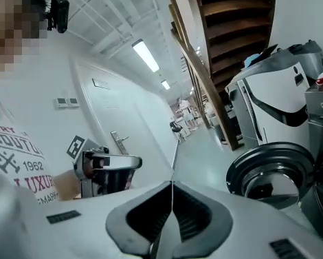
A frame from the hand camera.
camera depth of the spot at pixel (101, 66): 1.31 metres
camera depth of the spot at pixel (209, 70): 1.29 metres
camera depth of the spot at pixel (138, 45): 1.39 metres
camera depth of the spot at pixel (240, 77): 0.64 metres
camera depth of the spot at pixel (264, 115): 0.55 metres
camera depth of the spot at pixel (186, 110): 3.58 metres
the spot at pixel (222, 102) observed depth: 1.41 metres
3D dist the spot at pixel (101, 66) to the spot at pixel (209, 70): 1.58 metres
